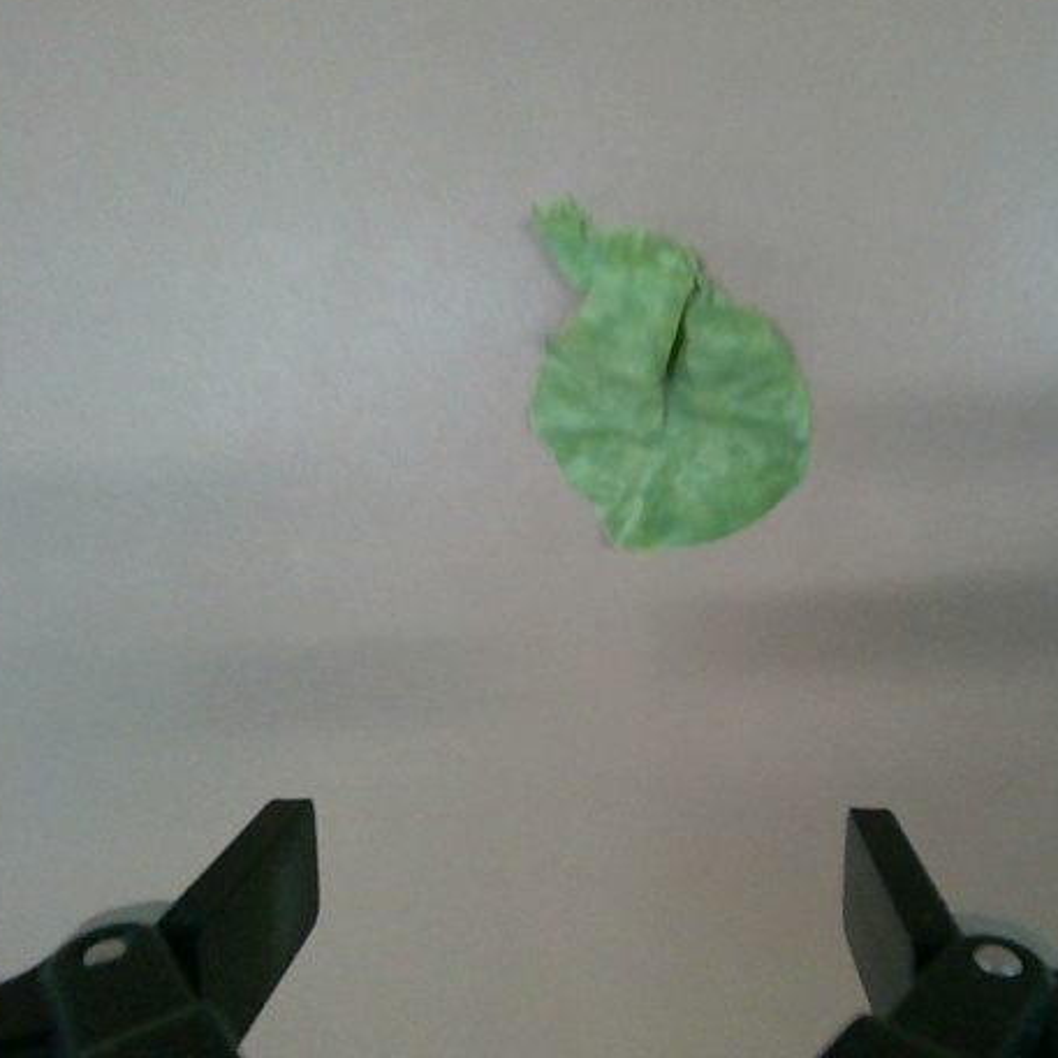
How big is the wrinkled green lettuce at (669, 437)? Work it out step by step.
Physical span ~ 12.1 cm
Edge pixels: (668, 548), (672, 242)
Span in pixels = sqrt((672 - 668)**2 + (548 - 242)**2) = 306 px
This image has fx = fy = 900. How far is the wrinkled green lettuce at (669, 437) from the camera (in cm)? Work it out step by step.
Distance from the camera = focal length * physical span / span in pixels = 900 * 12.1 / 306 = 35.6 cm
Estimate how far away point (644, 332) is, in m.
0.342
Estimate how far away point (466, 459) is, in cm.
37.1
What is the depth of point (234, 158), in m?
0.357
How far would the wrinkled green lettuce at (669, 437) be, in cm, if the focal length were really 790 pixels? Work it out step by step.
Distance from the camera = focal length * physical span / span in pixels = 790 * 12.1 / 306 = 31.2 cm
